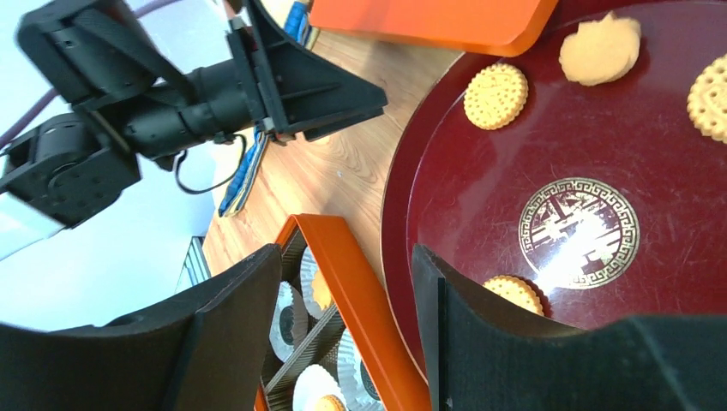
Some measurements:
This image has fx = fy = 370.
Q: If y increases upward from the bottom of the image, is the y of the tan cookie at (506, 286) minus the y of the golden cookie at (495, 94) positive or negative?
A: negative
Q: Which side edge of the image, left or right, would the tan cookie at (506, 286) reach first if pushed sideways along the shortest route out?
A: right
